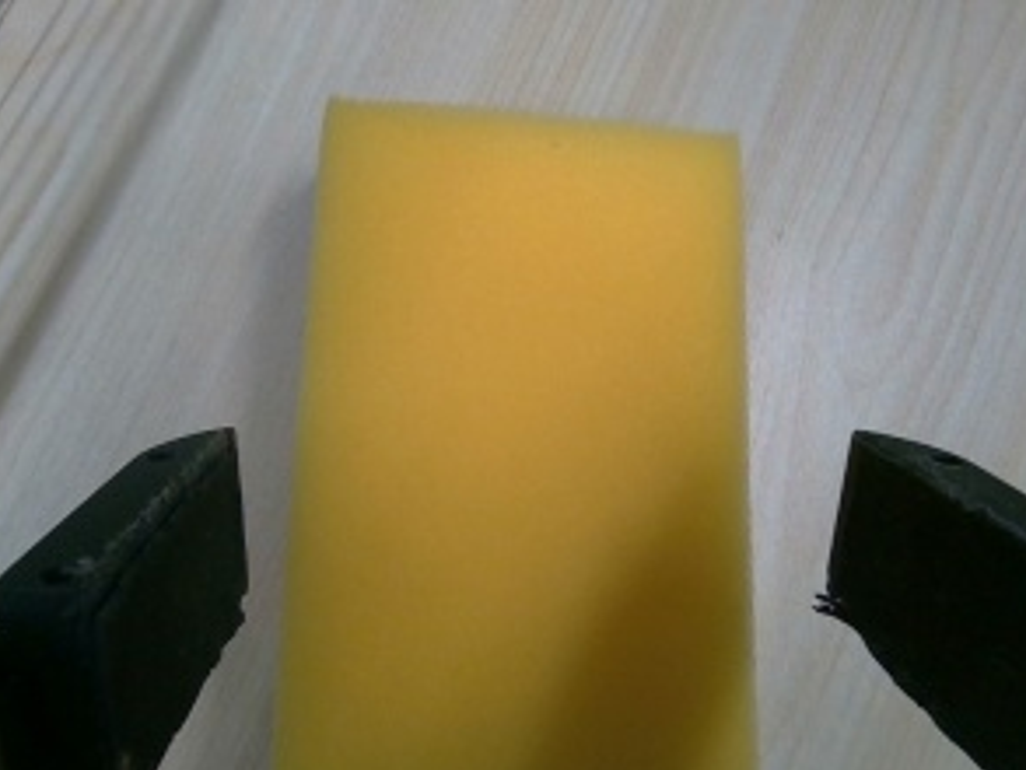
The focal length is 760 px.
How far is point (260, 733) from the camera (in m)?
0.13
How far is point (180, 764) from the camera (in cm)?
13.0
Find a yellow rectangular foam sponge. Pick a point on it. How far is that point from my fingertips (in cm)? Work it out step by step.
Where the fingertips would meet: pixel (537, 470), depth ~ 11.4 cm
Yellow rectangular foam sponge: pixel (516, 687), depth ~ 10.8 cm
Ahead = object depth - fingertip depth = 10.8 - 11.4 = -0.6 cm
Right of the fingertips ~ -0.3 cm
Down from the fingertips ~ 3.0 cm
Straight-line distance = sqrt(ahead**2 + right**2 + down**2) = sqrt((-0.6)**2 + (-0.3)**2 + 3.0**2) = 3.1 cm
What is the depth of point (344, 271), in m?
0.12
